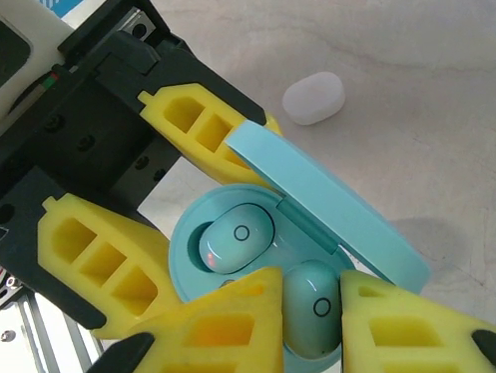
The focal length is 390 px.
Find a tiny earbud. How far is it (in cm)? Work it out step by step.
Position in the image: (241, 236)
Opposite edges: (203, 263), (267, 215)
Size in pixels = √((267 - 203)² + (263 - 215)²) = 80 px
Physical size ≈ 2.1 cm
Distance from the camera = focal length × physical size / size in pixels = 390 × 2.1 / 80 = 10.2 cm
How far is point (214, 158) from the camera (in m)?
0.120
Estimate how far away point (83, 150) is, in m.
0.137
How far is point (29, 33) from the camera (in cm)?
11.6
